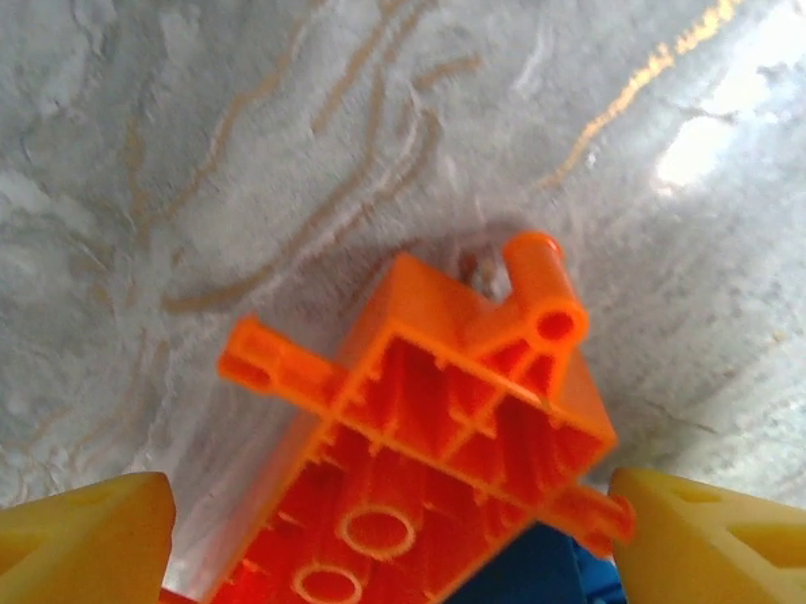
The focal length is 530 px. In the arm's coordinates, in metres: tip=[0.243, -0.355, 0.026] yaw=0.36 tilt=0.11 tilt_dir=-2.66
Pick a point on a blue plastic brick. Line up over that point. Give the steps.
Blue plastic brick: at (518, 588)
Where the gripper would land: (387, 501)
Gap right in the picture ≈ 0.024 m
Gap up in the picture ≈ -0.015 m
Picture right, in the arm's axes = (cos(yaw), sin(yaw)) = (cos(0.36), sin(0.36)) = (0.936, 0.352)
Picture up, in the arm's axes = (-sin(yaw), cos(yaw)) = (-0.352, 0.936)
Move = gap right · picture right + gap up · picture up = 0.024 · (0.936, 0.352) + (-0.015) · (-0.352, 0.936) = (0.028, -0.006) m
New position = tip + move = (0.243, -0.355) + (0.028, -0.006) = (0.271, -0.361) m
Length of the move = √(0.028² + (-0.006)²) = 0.029 m
Lined up already (within 0.02 m)? 0.029 ≥ 0.02, so no
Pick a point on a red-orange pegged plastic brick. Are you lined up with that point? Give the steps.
Red-orange pegged plastic brick: at (414, 437)
Where the gripper would land: (387, 501)
Gap right in the picture ≈ 0.006 m
Gap up in the picture ≈ 0.029 m
Picture right, in the arm's axes = (cos(yaw), sin(yaw)) = (cos(0.36), sin(0.36)) = (0.936, 0.352)
Picture up, in the arm's axes = (-sin(yaw), cos(yaw)) = (-0.352, 0.936)
Move = gap right · picture right + gap up · picture up = 0.006 · (0.936, 0.352) + 0.029 · (-0.352, 0.936) = (-0.005, 0.029) m
New position = tip + move = (0.243, -0.355) + (-0.005, 0.029) = (0.238, -0.326) m
Length of the move = √((-0.005)² + 0.029²) = 0.029 m
Lined up (within 0.02 m)? 0.029 ≥ 0.02, so no
